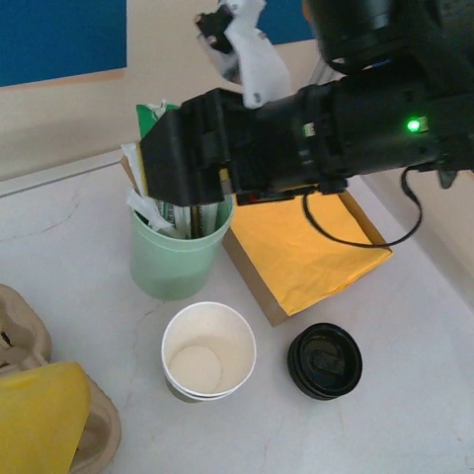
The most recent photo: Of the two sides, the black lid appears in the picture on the right.
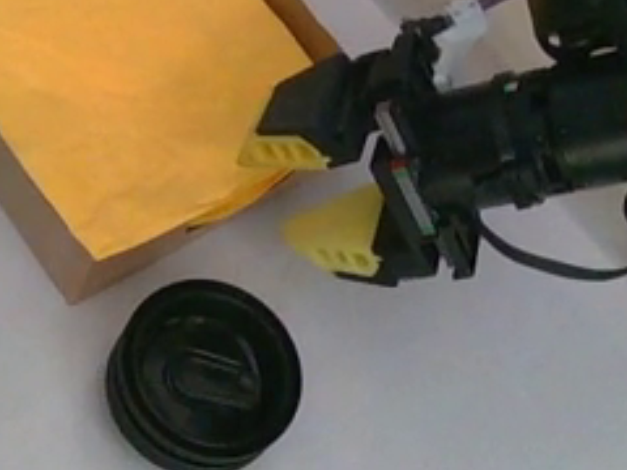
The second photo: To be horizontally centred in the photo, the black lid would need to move right.
